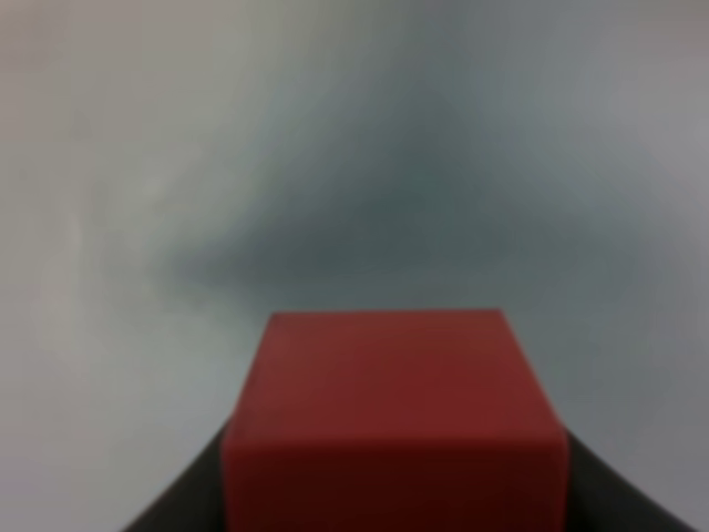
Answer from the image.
The spot at pixel (19, 419) appears at a camera distance of 195mm.
The camera is separated from the spot at pixel (562, 197) by 191mm.
The spot at pixel (437, 113) is at a depth of 187mm.
The distance from the spot at pixel (637, 167) to the spot at pixel (437, 113) is 59mm.
The distance between the lens and the spot at pixel (537, 221) is 192mm.
The 3D distance between the spot at pixel (19, 419) and the spot at pixel (240, 62) comes to 120mm.
The depth of the spot at pixel (637, 167) is 191mm.
Measured from the camera, the spot at pixel (240, 62) is 183mm away.
